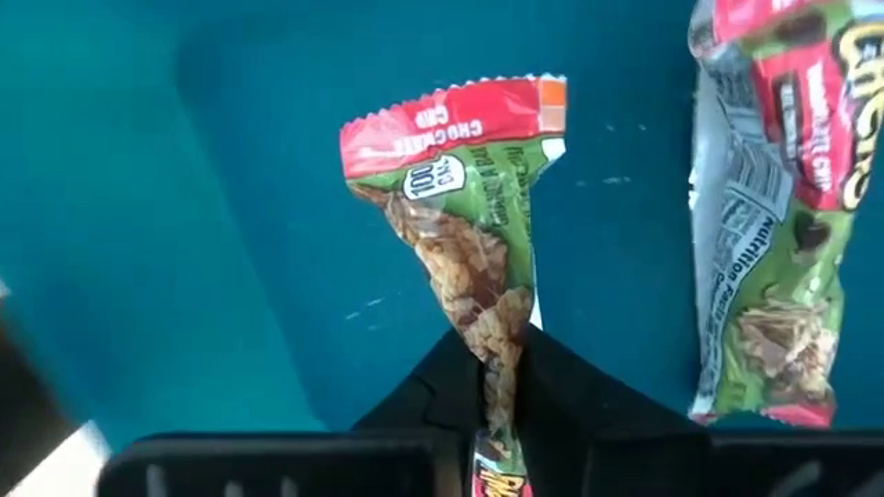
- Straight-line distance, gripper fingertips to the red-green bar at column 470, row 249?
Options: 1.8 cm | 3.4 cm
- 3.4 cm
